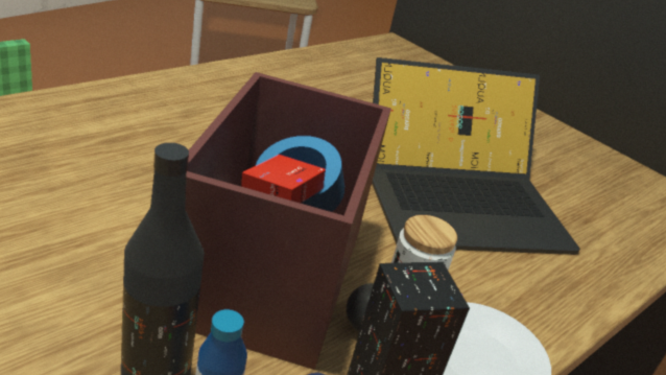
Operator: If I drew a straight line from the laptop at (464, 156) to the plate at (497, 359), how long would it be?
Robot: Roughly 472 millimeters in a straight line.
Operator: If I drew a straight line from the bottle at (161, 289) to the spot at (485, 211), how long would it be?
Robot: Roughly 684 millimeters in a straight line.
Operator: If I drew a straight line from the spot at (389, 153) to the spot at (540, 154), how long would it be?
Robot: Roughly 385 millimeters in a straight line.
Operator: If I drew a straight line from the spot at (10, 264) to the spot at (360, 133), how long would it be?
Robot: Roughly 496 millimeters in a straight line.
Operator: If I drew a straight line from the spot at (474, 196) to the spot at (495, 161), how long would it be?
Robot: Roughly 114 millimeters in a straight line.
